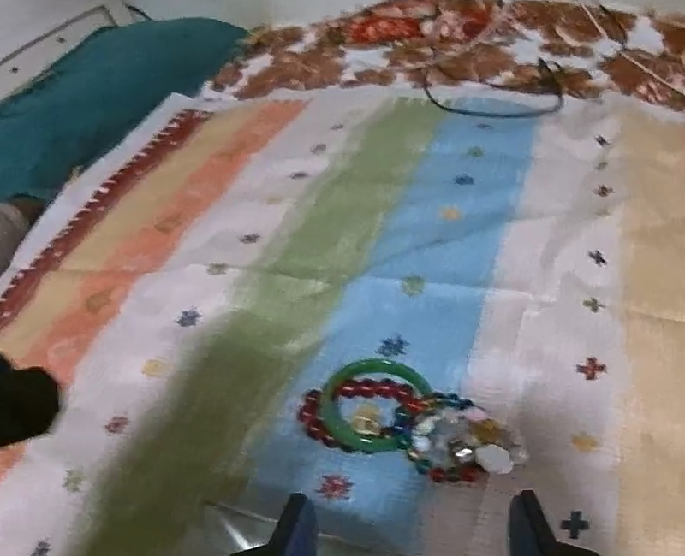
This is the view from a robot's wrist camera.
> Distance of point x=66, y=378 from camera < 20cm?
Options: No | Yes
No
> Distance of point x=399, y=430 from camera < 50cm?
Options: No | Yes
Yes
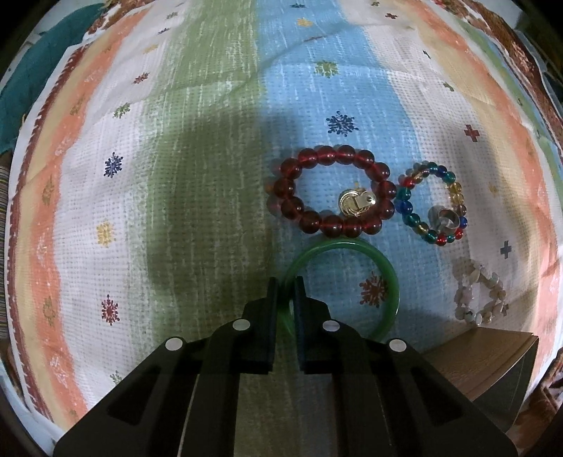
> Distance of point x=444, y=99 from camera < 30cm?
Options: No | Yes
Yes
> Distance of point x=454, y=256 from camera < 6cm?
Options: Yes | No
No
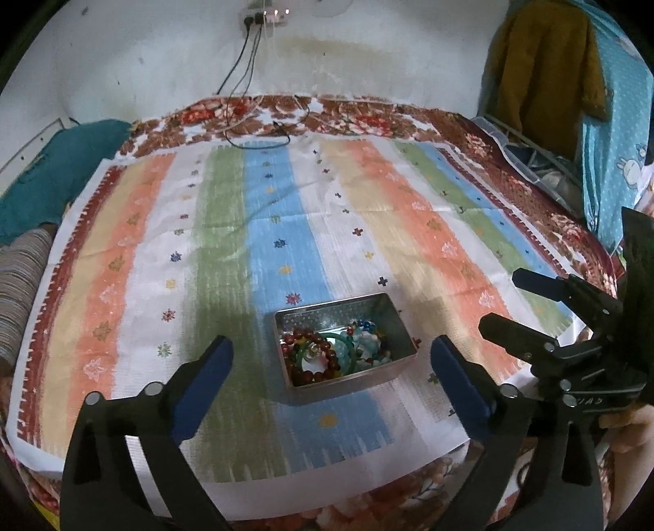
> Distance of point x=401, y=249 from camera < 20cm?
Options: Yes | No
No
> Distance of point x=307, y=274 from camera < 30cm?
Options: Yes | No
No
